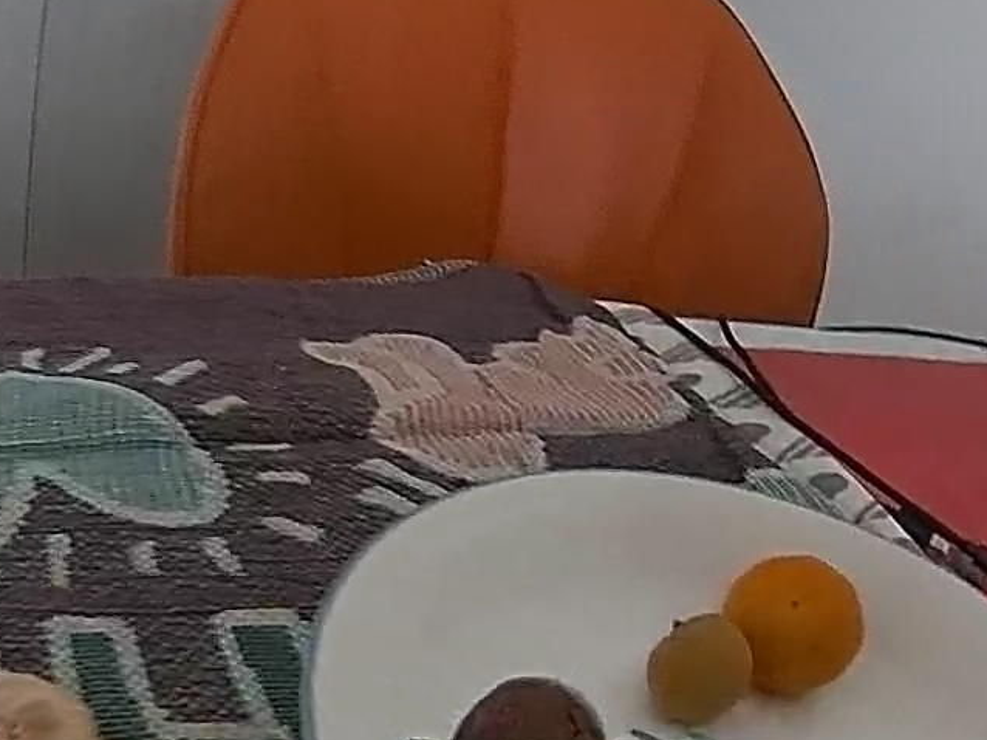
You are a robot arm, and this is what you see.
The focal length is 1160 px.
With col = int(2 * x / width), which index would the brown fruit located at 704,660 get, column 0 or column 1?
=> column 1
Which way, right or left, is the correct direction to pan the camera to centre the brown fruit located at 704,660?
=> right
